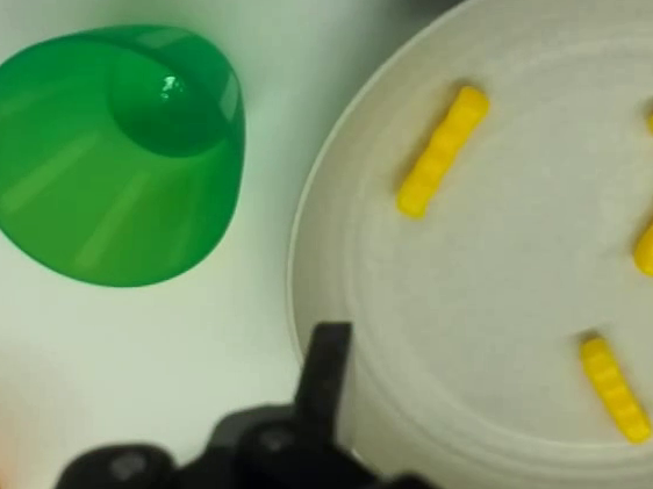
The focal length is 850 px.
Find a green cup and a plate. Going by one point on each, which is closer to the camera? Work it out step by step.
Green cup: at (109, 120), depth ≈ 27.7 cm
Plate: at (471, 288), depth ≈ 34.8 cm
Compare the depths: 27.7 < 34.8
Closer to the camera: green cup
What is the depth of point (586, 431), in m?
0.379
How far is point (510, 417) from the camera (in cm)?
37.6
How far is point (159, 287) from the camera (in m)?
0.353
